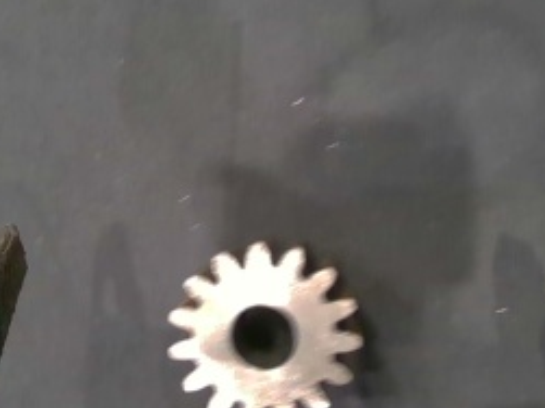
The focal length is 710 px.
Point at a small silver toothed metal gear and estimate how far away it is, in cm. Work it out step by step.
Pixel: (259, 317)
Endpoints: (192, 335), (359, 335)
Span in pixels = 359 − 192 = 167 px
True span ≈ 3.8 cm
Distance from the camera = focal length × true span / span in pixels = 710 × 3.8 / 167 = 16.2 cm
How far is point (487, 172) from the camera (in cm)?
16.9
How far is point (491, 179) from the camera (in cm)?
16.9
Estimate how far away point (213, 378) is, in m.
0.161
